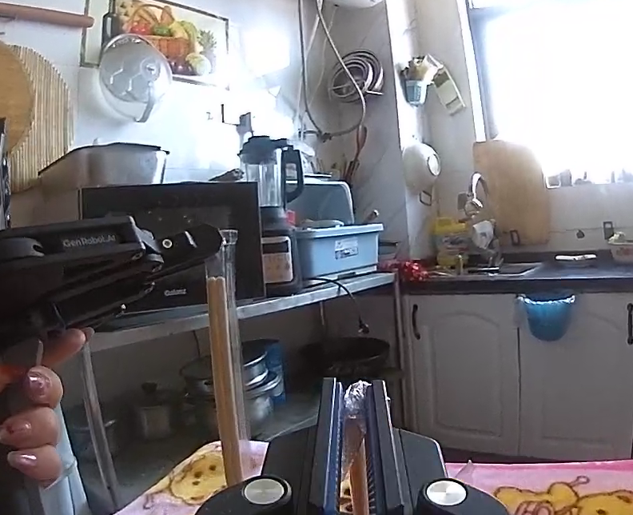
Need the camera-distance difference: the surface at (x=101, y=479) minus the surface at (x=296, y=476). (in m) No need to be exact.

0.8

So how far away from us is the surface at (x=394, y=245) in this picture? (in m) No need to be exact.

1.9

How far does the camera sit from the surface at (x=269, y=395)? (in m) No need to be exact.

1.2

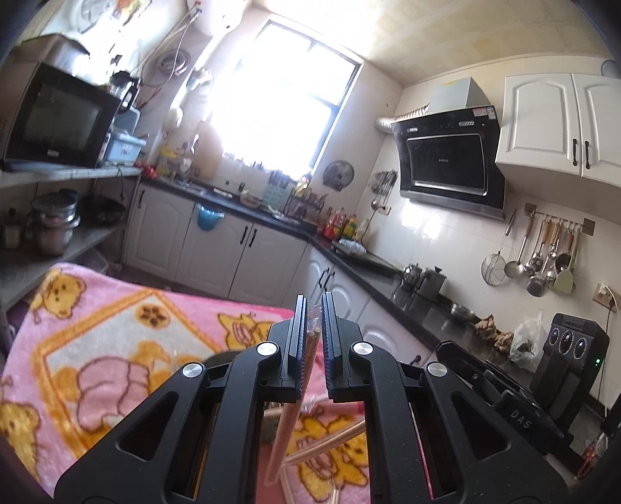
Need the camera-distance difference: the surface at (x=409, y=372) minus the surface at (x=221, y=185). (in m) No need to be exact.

-1.8

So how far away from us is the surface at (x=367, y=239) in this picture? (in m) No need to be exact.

2.0

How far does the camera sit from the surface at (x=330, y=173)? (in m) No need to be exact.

2.1

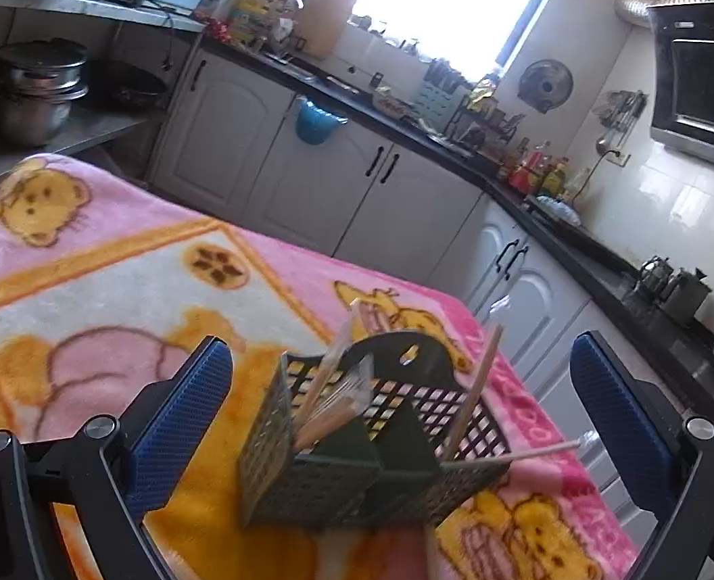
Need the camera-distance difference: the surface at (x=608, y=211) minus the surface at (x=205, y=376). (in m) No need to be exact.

1.5

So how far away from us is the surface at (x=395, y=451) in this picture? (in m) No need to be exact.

0.3

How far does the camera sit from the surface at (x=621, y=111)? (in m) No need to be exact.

1.6

